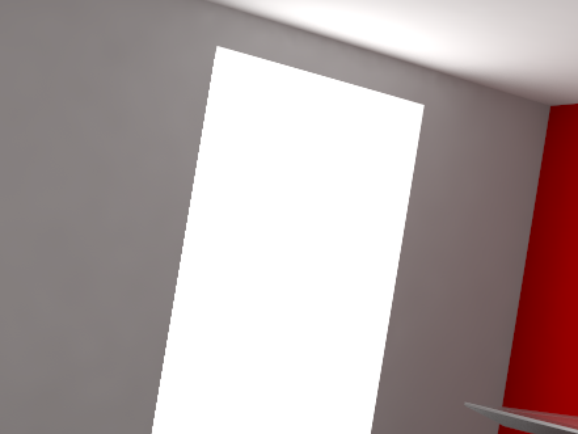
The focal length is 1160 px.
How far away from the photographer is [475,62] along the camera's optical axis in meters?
6.10

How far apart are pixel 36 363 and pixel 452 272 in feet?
8.07

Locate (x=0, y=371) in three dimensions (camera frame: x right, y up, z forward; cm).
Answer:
(-131, -70, 520)

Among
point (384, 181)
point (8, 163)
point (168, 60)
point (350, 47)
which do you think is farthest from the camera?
point (384, 181)

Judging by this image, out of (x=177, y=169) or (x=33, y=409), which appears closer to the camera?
(x=33, y=409)

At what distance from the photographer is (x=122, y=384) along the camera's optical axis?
217 inches

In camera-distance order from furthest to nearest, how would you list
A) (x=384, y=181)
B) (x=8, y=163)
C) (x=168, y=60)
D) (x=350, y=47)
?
(x=384, y=181) > (x=350, y=47) > (x=168, y=60) > (x=8, y=163)

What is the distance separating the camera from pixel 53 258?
5.32m

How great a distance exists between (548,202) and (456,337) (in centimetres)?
95

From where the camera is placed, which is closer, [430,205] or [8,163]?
[8,163]

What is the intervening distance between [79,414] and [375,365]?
1.75 m

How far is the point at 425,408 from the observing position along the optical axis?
647 cm

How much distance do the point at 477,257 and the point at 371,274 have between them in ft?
2.04

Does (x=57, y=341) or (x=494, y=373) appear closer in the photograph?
(x=57, y=341)

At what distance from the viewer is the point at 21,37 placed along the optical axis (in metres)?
5.23

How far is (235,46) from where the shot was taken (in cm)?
580

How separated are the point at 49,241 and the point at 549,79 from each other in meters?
2.77

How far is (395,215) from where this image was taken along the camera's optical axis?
21.2 feet

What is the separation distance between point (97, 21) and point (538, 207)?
9.36ft

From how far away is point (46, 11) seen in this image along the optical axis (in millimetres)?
5286

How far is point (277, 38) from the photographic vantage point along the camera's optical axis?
19.4 ft

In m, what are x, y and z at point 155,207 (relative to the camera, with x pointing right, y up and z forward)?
(-0.65, 0.04, 5.59)

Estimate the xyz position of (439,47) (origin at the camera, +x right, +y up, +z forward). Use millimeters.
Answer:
(754, 846, 5915)
